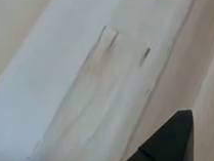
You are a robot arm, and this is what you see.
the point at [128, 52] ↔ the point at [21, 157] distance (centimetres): 10.3
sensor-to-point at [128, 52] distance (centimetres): 25.8
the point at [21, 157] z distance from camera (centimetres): 23.6
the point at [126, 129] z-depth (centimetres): 24.4
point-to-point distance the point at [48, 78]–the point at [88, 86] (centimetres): 2.8
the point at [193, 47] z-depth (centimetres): 26.3
